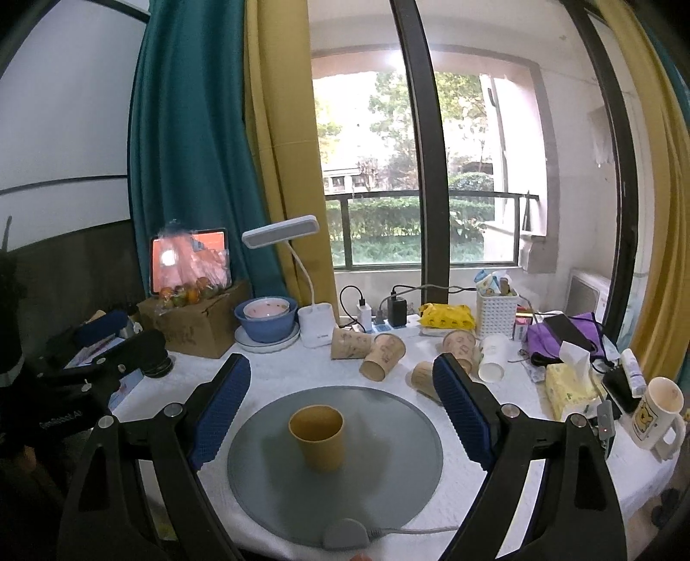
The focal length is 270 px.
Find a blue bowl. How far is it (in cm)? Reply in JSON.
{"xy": [265, 322], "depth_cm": 59.0}
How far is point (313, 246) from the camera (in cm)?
63.4
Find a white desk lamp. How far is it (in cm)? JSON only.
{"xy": [280, 231], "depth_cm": 49.1}
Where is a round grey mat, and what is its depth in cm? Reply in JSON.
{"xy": [388, 475], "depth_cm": 27.8}
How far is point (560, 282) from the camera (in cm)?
176.8
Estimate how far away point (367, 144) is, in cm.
190.9
